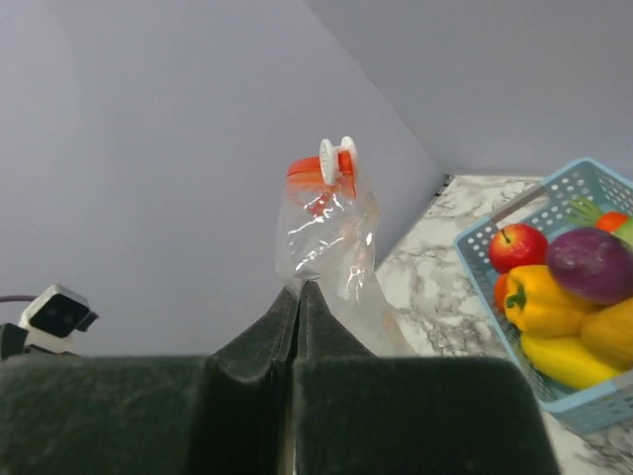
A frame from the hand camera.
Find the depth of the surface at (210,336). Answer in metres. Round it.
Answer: roughly 0.77 m
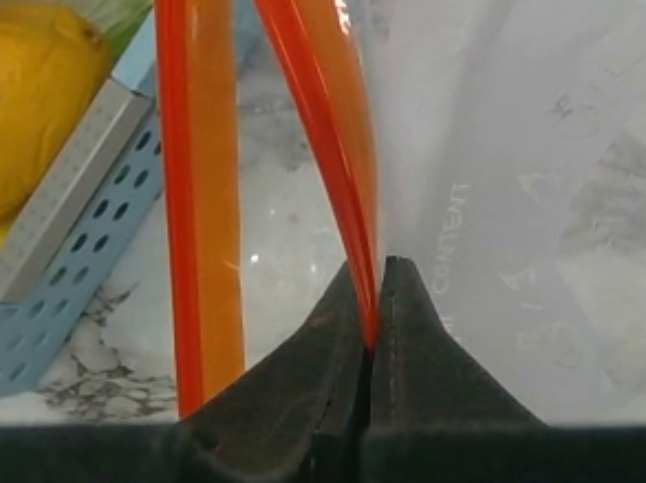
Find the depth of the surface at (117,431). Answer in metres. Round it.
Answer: roughly 0.04 m
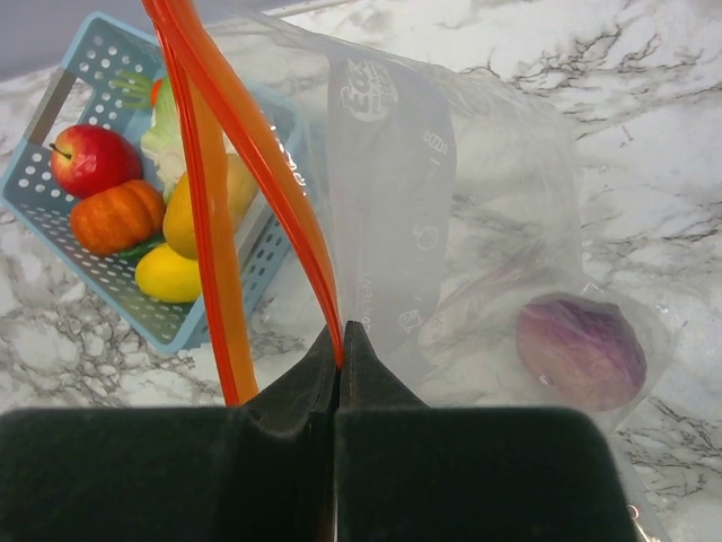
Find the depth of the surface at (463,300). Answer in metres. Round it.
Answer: roughly 0.34 m
